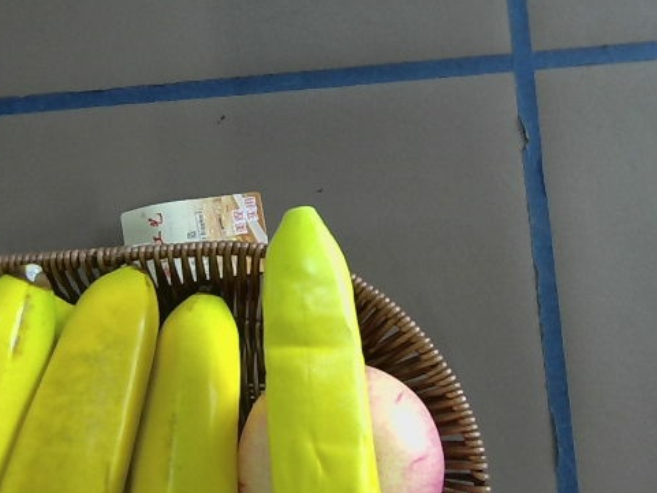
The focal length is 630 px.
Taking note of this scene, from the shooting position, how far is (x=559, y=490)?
12.09 inches

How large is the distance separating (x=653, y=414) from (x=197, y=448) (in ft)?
0.72

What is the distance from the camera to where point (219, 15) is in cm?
34.2

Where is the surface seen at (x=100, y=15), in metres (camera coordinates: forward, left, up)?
(0.344, 0.125, 0.126)

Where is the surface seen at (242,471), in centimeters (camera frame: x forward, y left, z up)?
(24.2, 3.3, -8.7)

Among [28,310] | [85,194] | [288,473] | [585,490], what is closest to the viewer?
[288,473]

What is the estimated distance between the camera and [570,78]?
1.087 feet

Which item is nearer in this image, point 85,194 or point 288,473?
point 288,473

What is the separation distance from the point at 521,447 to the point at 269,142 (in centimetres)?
19.9

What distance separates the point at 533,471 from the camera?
1.012 ft

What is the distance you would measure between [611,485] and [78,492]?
0.24 metres

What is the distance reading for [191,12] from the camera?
343mm

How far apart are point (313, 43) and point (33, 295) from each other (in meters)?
0.19

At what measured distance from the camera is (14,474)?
0.21 meters

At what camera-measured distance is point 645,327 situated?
316 mm

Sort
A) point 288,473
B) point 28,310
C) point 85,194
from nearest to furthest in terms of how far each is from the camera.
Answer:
point 288,473
point 28,310
point 85,194

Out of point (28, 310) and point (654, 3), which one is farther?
point (654, 3)

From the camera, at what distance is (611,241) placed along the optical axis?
1.053ft

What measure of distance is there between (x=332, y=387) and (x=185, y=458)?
2.72 inches

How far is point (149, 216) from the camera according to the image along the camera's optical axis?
1.042 ft

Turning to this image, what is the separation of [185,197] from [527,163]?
178mm

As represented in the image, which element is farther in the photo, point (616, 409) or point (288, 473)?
point (616, 409)

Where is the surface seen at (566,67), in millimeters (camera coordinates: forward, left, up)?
(332, -123, 93)
